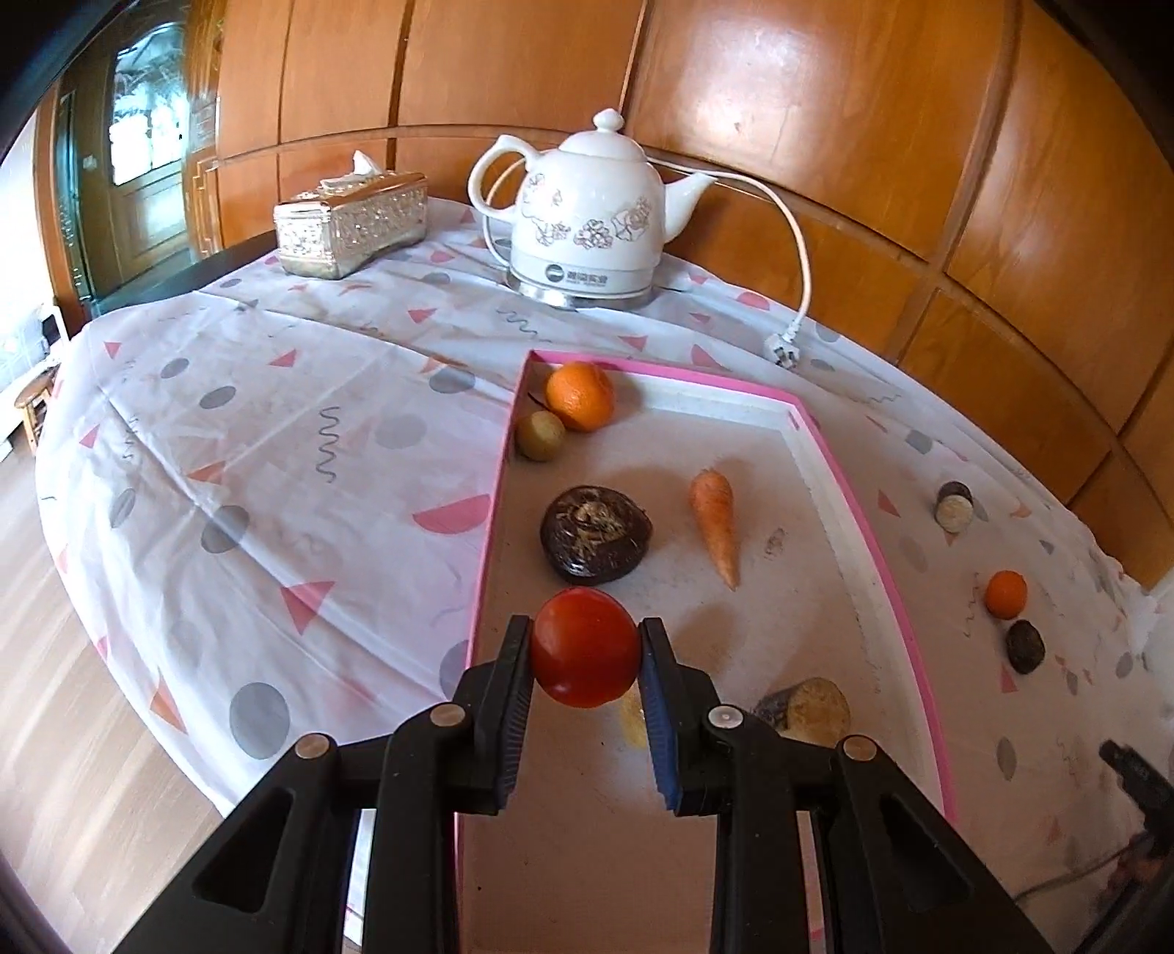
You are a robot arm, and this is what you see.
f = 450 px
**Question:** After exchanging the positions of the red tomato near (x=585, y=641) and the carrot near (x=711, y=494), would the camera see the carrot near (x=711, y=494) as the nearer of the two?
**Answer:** yes

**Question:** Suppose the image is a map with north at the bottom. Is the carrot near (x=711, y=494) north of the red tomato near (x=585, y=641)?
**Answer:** no

